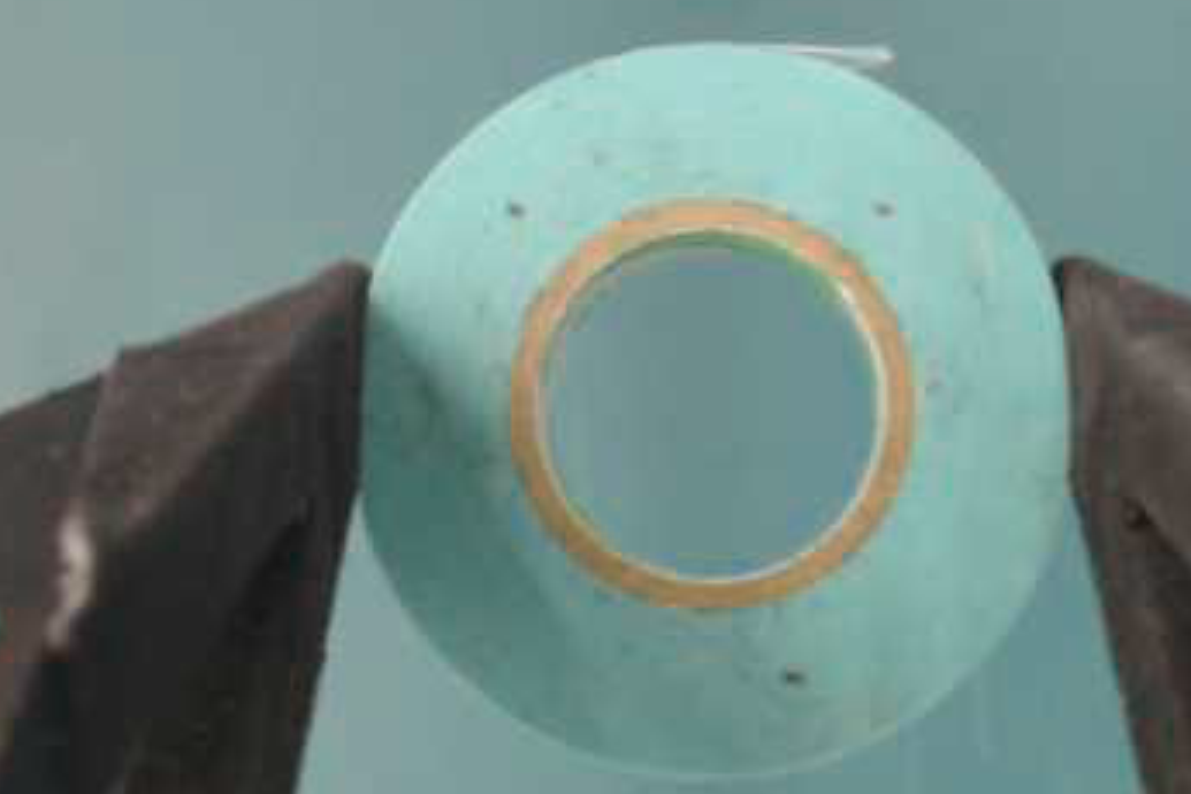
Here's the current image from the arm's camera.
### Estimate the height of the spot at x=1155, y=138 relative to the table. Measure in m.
Its height is 0.000 m.

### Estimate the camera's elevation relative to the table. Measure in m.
It's 0.280 m up.

